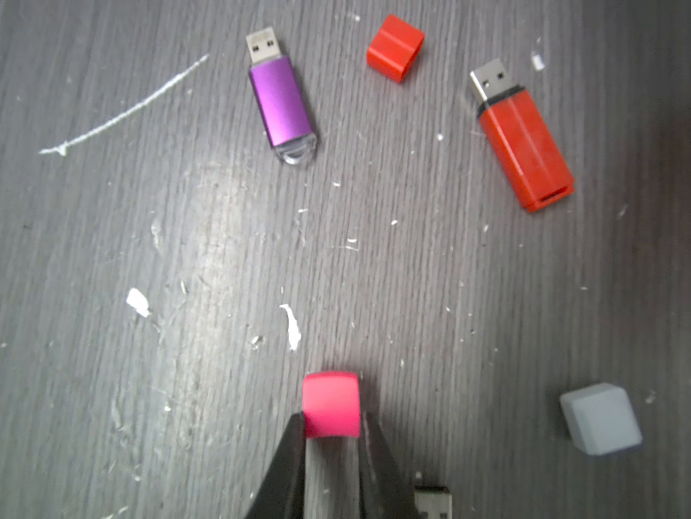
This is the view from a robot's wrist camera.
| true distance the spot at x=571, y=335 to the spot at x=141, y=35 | 0.201 meters |
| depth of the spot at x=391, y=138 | 0.113 meters |
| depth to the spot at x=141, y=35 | 0.120 meters |
